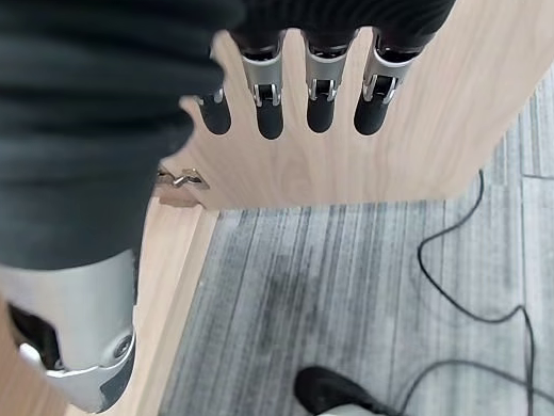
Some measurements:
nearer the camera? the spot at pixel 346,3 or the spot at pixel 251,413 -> The spot at pixel 346,3
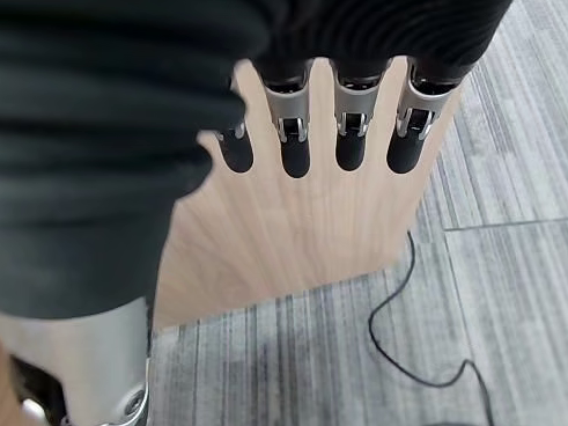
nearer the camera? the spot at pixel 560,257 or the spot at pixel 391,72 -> The spot at pixel 391,72
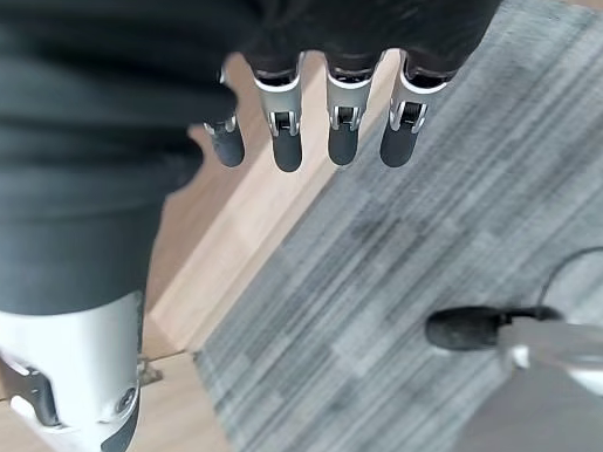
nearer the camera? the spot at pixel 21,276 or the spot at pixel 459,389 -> The spot at pixel 21,276
